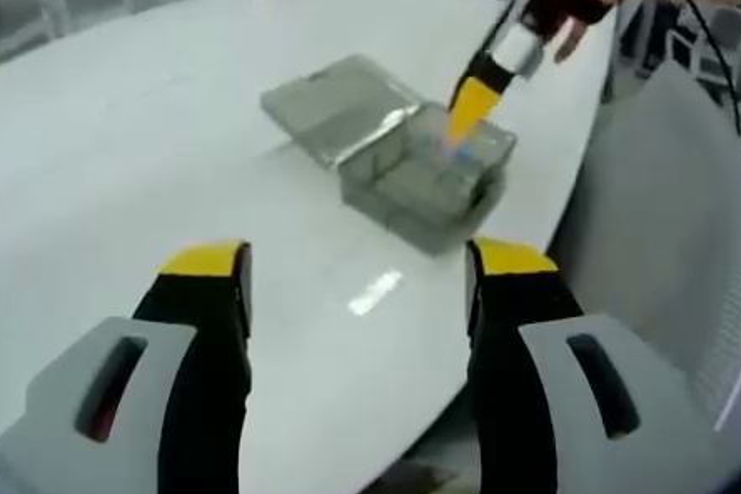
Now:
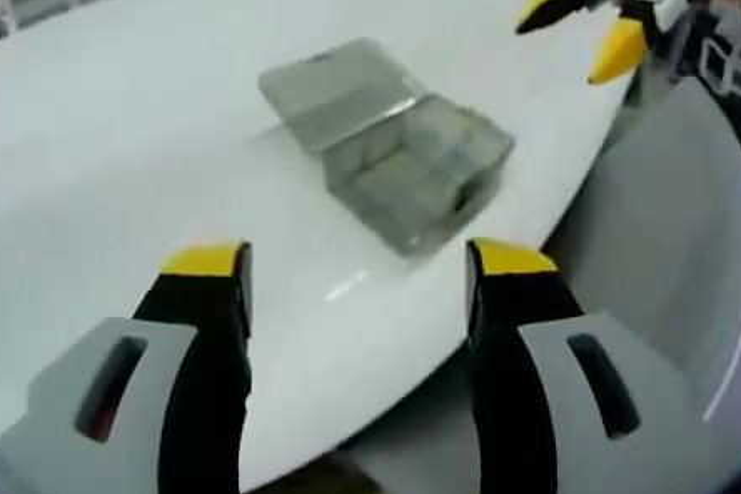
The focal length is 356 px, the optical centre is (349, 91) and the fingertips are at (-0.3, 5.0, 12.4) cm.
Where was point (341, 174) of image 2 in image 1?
[357, 184]
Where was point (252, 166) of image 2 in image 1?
[262, 185]
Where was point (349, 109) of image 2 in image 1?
[355, 122]
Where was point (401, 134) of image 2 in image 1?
[404, 142]
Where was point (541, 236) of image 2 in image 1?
[548, 231]
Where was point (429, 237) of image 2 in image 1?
[453, 235]
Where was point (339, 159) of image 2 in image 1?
[353, 170]
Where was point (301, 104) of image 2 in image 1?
[307, 120]
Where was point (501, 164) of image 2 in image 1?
[507, 160]
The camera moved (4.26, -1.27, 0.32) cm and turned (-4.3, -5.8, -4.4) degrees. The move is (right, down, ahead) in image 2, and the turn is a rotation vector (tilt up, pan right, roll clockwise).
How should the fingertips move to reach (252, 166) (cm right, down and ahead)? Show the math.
Match in image 1: (262, 185)
Lens distortion: small
Without the rotation = (262, 185) rotated by (4.3, 5.8, 4.4) degrees = (295, 150)
Disparity in x = 295 - 252 = 43 px
Pixels from centre = 295 - 349 = -54 px
Depth = (focal length * move right - pixels from centre * move ahead) / disparity = (356 * 4.26 - (-54) * 0.32) / 43 = (1516.56 - (-17.28)) / 43 = 1533.84 / 43 = 35.7 cm
Right of the camera ≈ -10.1 cm
Down from the camera ≈ 7.9 cm
From the fingertips = (right, down, depth) - fingertips = (-10.1, 7.9, 35.7) - (-0.3, 5.0, 12.4) = (-9.8, 2.9, 23.3) cm
Between the fingers? no
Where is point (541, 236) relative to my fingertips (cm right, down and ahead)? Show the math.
Match in image 1: (548, 231)
Lens distortion: too large to triangulate
Depth by eye ≈ 28.3 cm
Right of the camera ≈ 18.4 cm
Down from the camera ≈ 13.9 cm
From the fingertips = (right, down, depth) - fingertips = (18.4, 13.9, 28.3) - (-0.3, 5.0, 12.4) = (18.7, 8.9, 15.9) cm
Between the fingers? no
